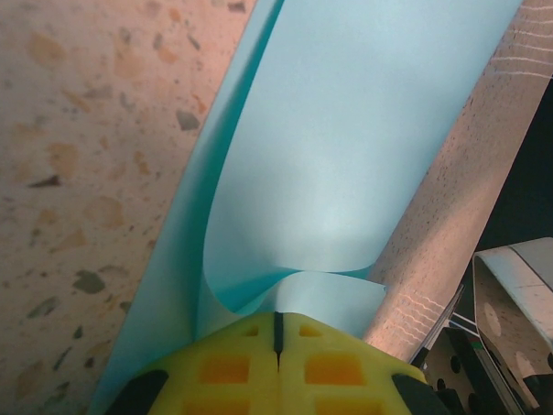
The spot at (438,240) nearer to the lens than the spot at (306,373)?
no
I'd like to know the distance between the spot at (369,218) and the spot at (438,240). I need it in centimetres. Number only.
15.9
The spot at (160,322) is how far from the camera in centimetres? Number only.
6.4
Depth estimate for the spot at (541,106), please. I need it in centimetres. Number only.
52.8
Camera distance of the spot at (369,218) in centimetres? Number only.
12.5
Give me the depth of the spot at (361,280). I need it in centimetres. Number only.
14.6
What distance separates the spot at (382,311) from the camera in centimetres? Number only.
20.3
